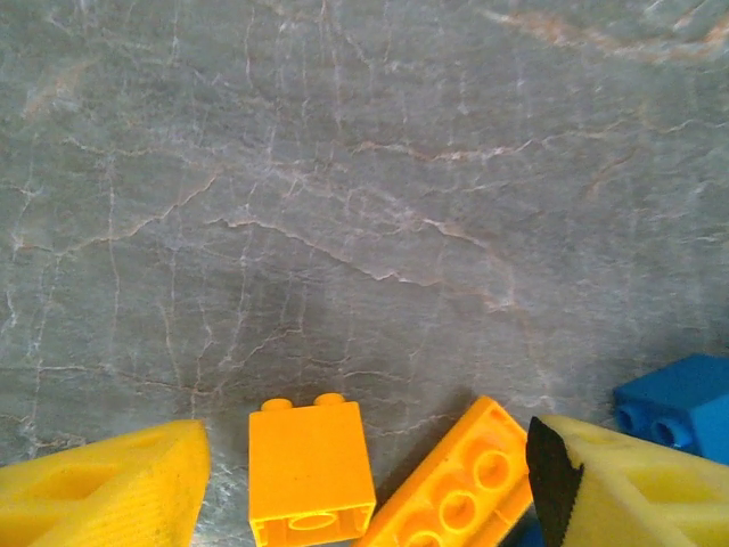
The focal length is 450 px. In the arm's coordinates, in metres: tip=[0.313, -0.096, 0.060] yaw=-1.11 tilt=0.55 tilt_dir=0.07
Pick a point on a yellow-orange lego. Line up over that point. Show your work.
Yellow-orange lego: at (312, 489)
Where the gripper would land: (336, 401)
Offset right in the image ≈ -0.009 m
Offset up in the image ≈ -0.019 m
Image right, in the arm's axes = (cos(yaw), sin(yaw)) = (cos(-1.11), sin(-1.11)) = (0.445, -0.896)
Image up, in the arm's axes = (-sin(yaw), cos(yaw)) = (0.896, 0.445)
Move = offset right × image right + offset up × image up = -0.009 × (0.445, -0.896) + (-0.019) × (0.896, 0.445) = (-0.021, 0.000) m
New position = tip + move = (0.313, -0.096) + (-0.021, 0.000) = (0.292, -0.096) m
Distance to move = √((-0.021)² + 0.000²) = 0.021 m
Lined up before the move (within 0.02 m)? 0.021 ≥ 0.02, so no
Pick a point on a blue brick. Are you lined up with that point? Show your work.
Blue brick: at (674, 407)
Where the gripper would land: (336, 401)
Offset right in the image ≈ 0.102 m
Offset up in the image ≈ -0.005 m
Image right, in the arm's axes = (cos(yaw), sin(yaw)) = (cos(-1.11), sin(-1.11)) = (0.445, -0.896)
Image up, in the arm's axes = (-sin(yaw), cos(yaw)) = (0.896, 0.445)
Move = offset right × image right + offset up × image up = 0.102 × (0.445, -0.896) + (-0.005) × (0.896, 0.445) = (0.041, -0.094) m
New position = tip + move = (0.313, -0.096) + (0.041, -0.094) = (0.354, -0.190) m
Distance to move = √(0.041² + (-0.094)²) = 0.103 m
Lined up (within 0.02 m)? 0.103 ≥ 0.02, so no
